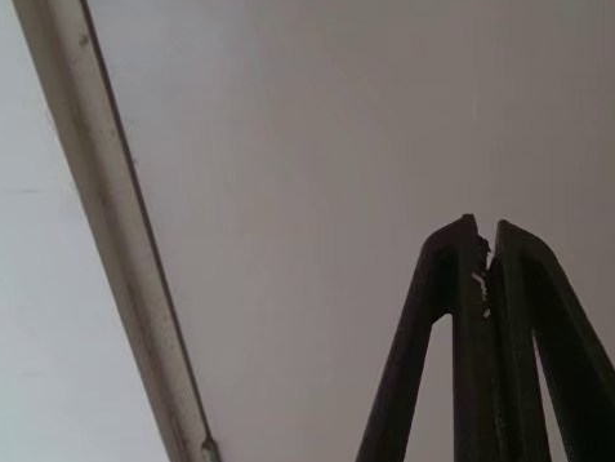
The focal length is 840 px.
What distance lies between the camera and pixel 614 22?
0.543 metres

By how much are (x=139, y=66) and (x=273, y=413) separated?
1.185ft

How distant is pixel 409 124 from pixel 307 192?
96 millimetres

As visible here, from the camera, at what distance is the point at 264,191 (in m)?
0.647

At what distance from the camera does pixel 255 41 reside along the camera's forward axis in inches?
22.60

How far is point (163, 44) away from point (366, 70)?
0.448ft

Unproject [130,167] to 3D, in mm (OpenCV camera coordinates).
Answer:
(-128, -47, 643)

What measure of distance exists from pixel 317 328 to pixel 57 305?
0.211m

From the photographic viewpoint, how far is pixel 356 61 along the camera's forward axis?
1.890 feet

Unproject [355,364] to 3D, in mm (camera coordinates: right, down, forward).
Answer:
(45, 120, 752)

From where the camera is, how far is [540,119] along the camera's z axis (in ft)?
1.932

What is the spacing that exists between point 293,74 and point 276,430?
14.91 inches

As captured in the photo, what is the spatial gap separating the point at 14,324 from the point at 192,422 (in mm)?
196

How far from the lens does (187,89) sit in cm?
59.9

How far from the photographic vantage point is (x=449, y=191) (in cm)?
63.3

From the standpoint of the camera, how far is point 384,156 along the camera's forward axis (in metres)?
0.619

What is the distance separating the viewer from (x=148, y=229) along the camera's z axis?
67.7 centimetres

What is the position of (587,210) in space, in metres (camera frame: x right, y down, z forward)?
(0.218, -0.016, 0.632)
